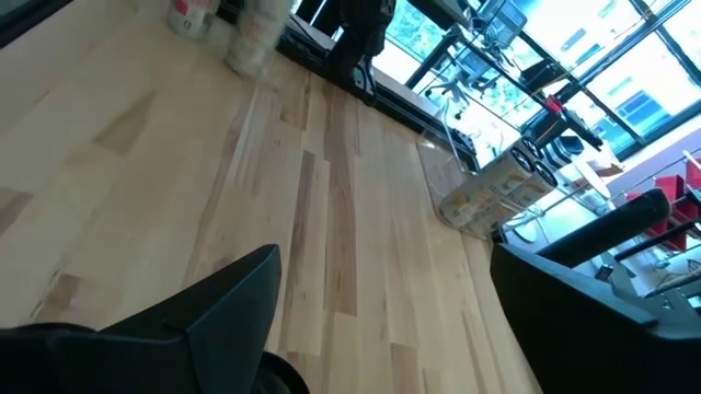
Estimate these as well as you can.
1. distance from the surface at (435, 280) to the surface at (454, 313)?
51 mm
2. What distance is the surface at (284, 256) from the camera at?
384 mm
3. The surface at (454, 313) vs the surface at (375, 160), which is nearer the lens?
The surface at (454, 313)
